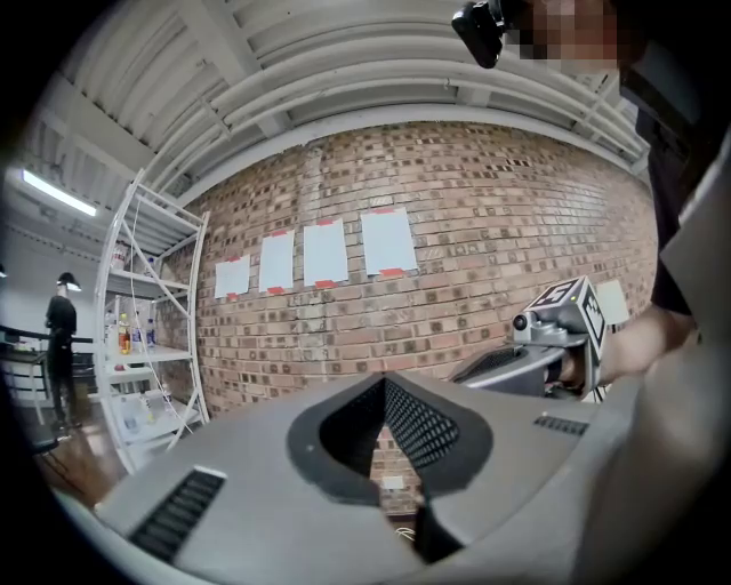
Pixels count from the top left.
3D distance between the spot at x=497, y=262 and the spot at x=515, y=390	73.4 cm
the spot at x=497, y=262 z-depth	66.8 cm
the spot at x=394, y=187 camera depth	78.7 cm
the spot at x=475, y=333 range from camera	62.9 cm
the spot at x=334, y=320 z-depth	70.2 cm
